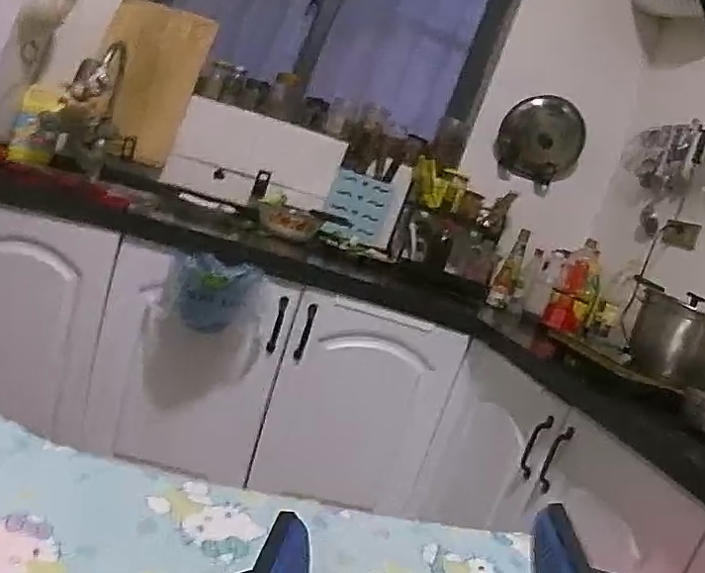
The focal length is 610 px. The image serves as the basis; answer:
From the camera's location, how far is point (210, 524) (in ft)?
1.73

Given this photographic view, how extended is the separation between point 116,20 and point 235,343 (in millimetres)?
1066

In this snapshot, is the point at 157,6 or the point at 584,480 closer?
the point at 584,480

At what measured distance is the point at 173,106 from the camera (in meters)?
1.69

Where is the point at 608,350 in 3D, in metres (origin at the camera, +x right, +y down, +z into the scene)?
(0.538, 0.125, 1.201)

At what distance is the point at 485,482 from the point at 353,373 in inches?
15.27

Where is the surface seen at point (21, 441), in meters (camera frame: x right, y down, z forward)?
(-0.333, 0.139, 0.528)

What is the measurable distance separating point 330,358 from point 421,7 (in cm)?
129.1

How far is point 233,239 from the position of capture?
1.28m

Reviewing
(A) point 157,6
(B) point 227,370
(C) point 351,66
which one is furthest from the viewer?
(C) point 351,66

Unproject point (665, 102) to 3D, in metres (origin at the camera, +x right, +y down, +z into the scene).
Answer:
(1.037, -0.667, 1.823)

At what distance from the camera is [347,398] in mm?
1376

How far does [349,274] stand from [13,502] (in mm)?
969

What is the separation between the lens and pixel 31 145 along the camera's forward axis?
5.080 feet

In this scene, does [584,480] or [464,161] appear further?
[464,161]

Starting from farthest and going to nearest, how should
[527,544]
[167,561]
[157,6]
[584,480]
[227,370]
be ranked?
[157,6] > [227,370] > [584,480] > [527,544] > [167,561]

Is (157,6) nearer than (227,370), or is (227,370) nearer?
(227,370)

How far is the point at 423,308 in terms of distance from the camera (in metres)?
1.38

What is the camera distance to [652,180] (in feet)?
5.76

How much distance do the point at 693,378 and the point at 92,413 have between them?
129.5cm

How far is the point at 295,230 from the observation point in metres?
1.63

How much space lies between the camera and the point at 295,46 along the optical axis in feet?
6.17

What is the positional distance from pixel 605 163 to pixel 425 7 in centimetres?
81.9
